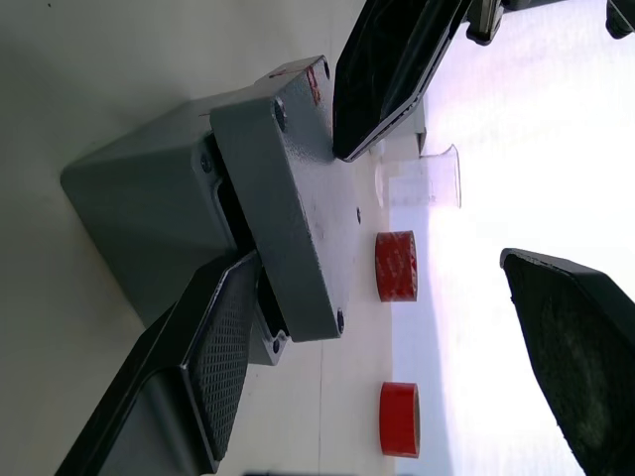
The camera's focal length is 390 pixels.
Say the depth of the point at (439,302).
0.743 m.

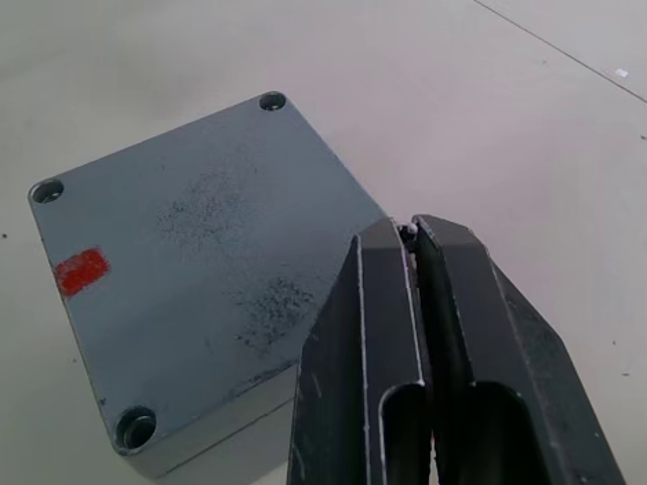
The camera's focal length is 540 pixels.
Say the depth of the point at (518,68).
0.245 m.

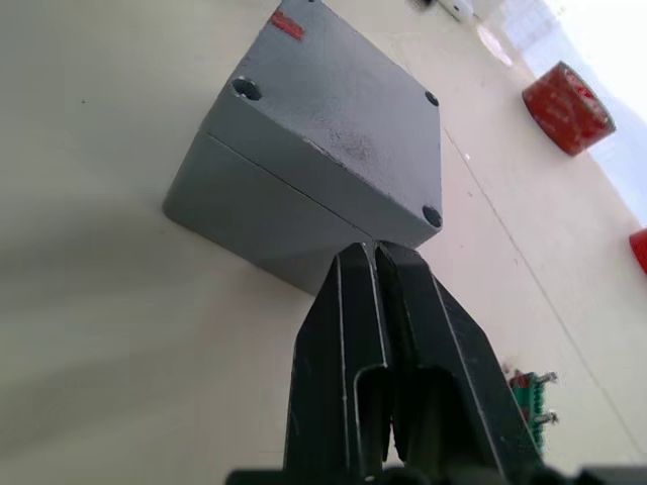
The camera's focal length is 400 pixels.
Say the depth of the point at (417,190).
0.118 m.

